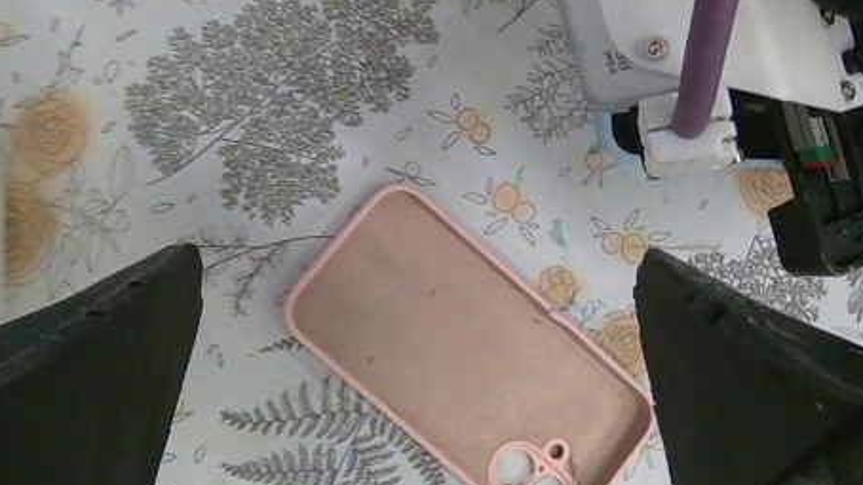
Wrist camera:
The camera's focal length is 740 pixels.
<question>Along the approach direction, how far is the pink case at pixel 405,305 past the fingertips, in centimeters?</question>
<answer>7.0 cm</answer>
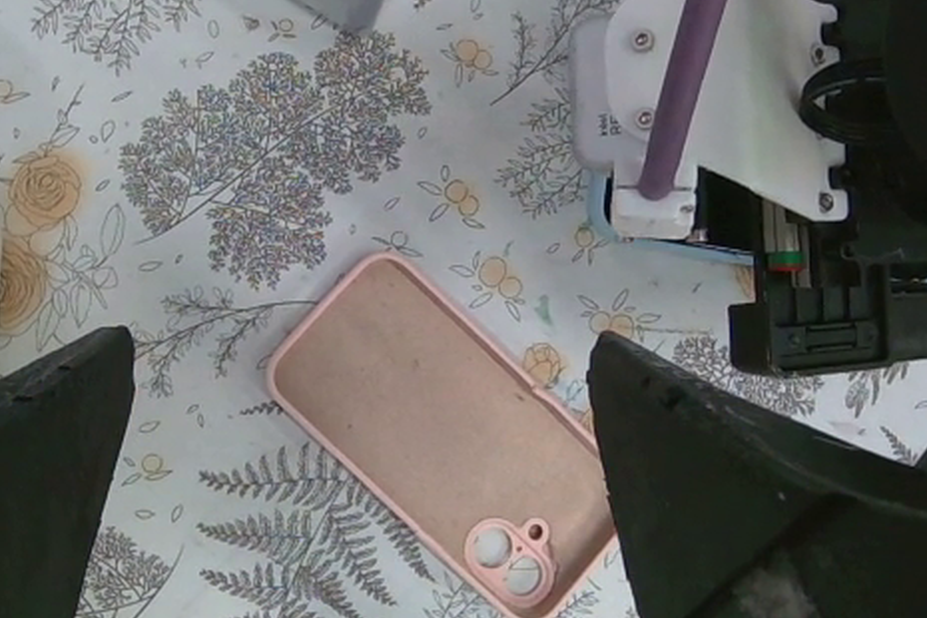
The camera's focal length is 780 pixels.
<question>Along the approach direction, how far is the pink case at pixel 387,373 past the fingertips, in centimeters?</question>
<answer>8.1 cm</answer>
